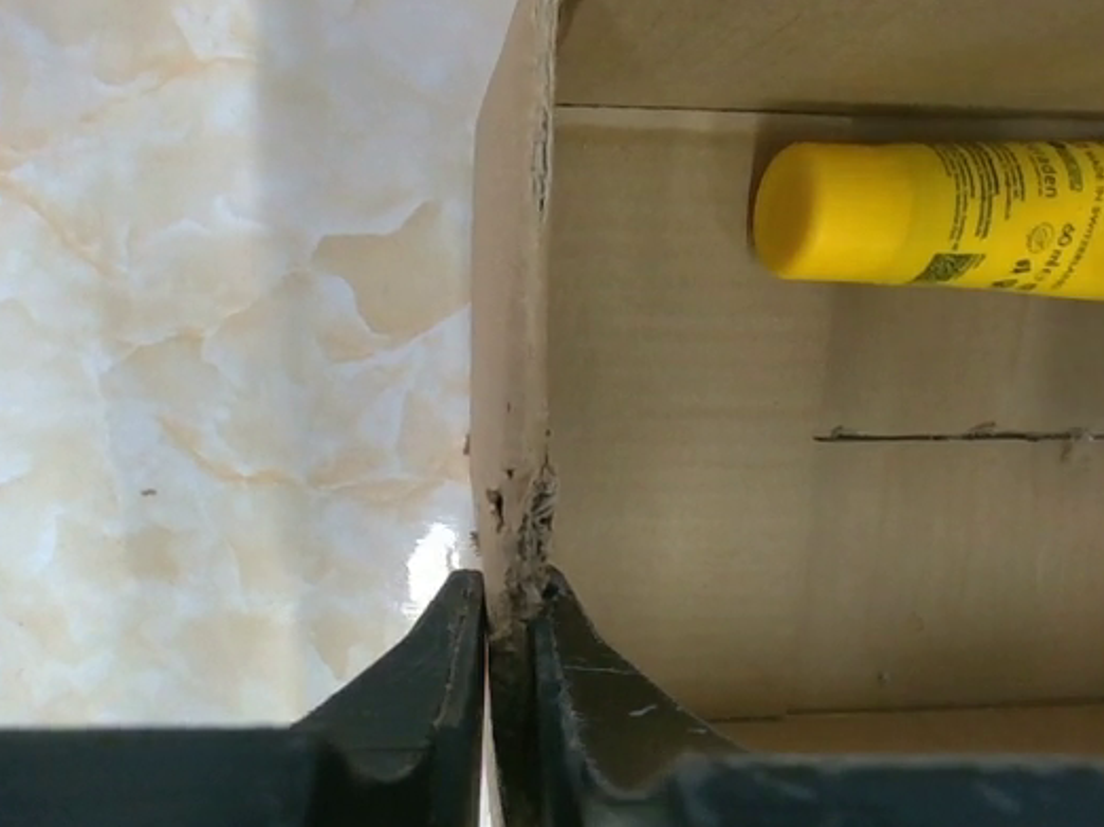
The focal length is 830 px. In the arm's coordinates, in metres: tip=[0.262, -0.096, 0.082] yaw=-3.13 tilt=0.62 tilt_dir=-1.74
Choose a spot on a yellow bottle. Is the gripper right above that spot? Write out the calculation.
Yellow bottle: at (1045, 216)
Going straight down, the gripper lands at: (508, 590)
Offset right in the picture ≈ 0.122 m
Offset up in the picture ≈ 0.067 m
Picture right, in the arm's axes = (cos(yaw), sin(yaw)) = (cos(-3.13), sin(-3.13)) = (-1.000, -0.012)
Picture up, in the arm's axes = (-sin(yaw), cos(yaw)) = (0.012, -1.000)
Move = offset right · picture right + offset up · picture up = 0.122 · (-1.000, -0.012) + 0.067 · (0.012, -1.000) = (-0.121, -0.068) m
Target = tip + move = (0.262, -0.096) + (-0.121, -0.068) = (0.141, -0.164) m
Distance to move = √((-0.121)² + (-0.068)²) = 0.139 m
Lined up (within 0.02 m)? 0.139 ≥ 0.02, so no
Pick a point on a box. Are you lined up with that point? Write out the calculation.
Box: at (819, 502)
Going straight down, the gripper lands at: (508, 590)
Offset right in the picture ≈ 0.092 m
Offset up in the picture ≈ -0.006 m (measured parallel to the ground, though from here the point appears above the landing spot)
Picture right, in the arm's axes = (cos(yaw), sin(yaw)) = (cos(-3.13), sin(-3.13)) = (-1.000, -0.012)
Picture up, in the arm's axes = (-sin(yaw), cos(yaw)) = (0.012, -1.000)
Move = offset right · picture right + offset up · picture up = 0.092 · (-1.000, -0.012) + (-0.006) · (0.012, -1.000) = (-0.092, 0.005) m
Target = tip + move = (0.262, -0.096) + (-0.092, 0.005) = (0.170, -0.091) m
Distance to move = √((-0.092)² + 0.005²) = 0.092 m
Lined up (within 0.02 m)? 0.092 ≥ 0.02, so no
